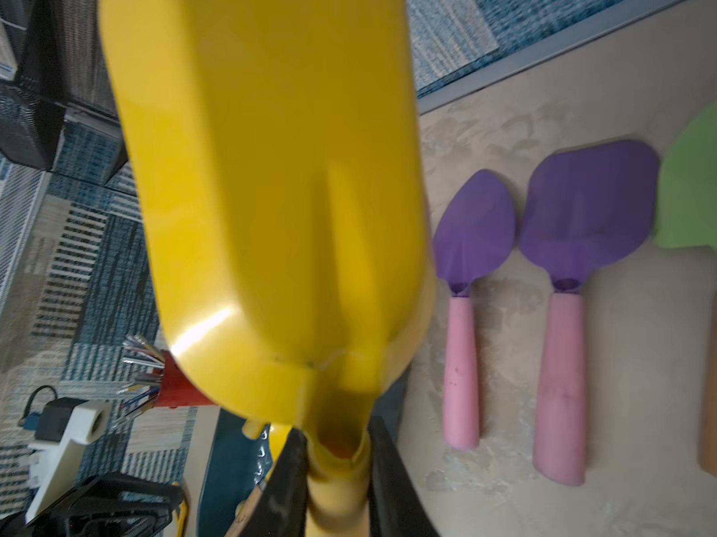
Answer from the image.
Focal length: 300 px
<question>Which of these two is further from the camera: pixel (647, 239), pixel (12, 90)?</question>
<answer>Pixel (12, 90)</answer>
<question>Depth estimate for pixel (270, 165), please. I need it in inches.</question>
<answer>2.0 inches</answer>
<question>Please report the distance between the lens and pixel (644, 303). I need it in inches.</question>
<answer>7.4 inches</answer>
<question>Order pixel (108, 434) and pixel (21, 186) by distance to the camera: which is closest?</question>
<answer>Pixel (21, 186)</answer>
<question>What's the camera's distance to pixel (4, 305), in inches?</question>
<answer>19.2 inches</answer>
